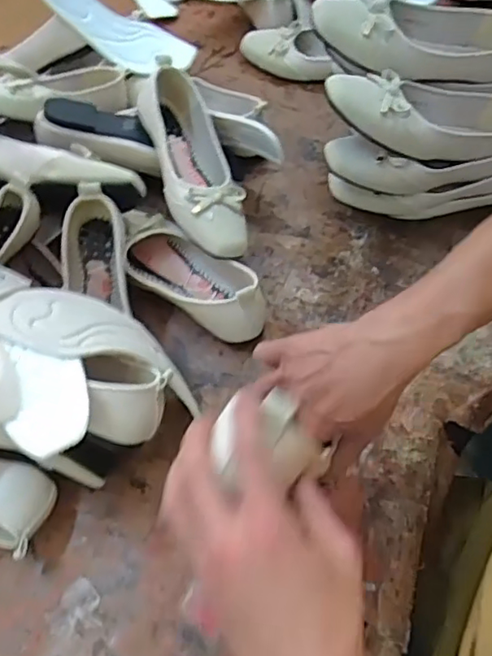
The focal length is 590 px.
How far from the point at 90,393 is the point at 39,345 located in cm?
6.1

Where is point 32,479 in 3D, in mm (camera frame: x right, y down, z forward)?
(-192, 136, 539)

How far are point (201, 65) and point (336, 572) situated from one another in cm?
85.3

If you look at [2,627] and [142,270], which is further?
[142,270]

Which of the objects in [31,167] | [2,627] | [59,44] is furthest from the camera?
[59,44]

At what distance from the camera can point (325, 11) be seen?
23.12 inches

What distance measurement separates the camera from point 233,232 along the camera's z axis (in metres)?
0.638

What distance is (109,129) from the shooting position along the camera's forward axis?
0.702 metres

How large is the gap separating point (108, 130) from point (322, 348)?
0.418 m

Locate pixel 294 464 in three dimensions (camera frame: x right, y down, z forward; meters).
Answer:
(0.032, 0.088, 0.383)

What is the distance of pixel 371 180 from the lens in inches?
24.63

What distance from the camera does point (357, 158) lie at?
0.613 m

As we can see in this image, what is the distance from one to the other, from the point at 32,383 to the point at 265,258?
320mm

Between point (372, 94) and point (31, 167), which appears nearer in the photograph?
point (372, 94)

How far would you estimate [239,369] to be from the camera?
648mm

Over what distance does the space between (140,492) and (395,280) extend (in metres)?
0.362

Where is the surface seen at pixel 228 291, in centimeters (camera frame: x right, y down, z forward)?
(-2.0, -4.2, 66.4)

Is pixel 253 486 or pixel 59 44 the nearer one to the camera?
pixel 253 486

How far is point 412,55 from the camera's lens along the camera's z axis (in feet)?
2.017

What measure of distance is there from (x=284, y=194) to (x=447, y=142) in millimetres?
223

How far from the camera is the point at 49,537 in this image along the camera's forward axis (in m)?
0.564

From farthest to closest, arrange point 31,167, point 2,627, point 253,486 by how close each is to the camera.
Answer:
point 31,167 > point 2,627 > point 253,486

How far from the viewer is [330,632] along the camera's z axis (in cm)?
29.9
